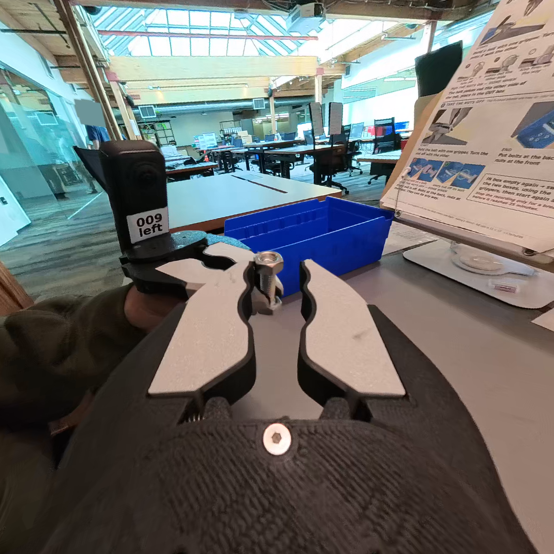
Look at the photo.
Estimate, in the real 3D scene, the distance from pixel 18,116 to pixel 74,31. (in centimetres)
170.6
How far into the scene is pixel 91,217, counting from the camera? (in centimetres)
422.6
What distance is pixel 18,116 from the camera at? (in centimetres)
390.1
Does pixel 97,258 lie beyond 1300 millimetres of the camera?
yes
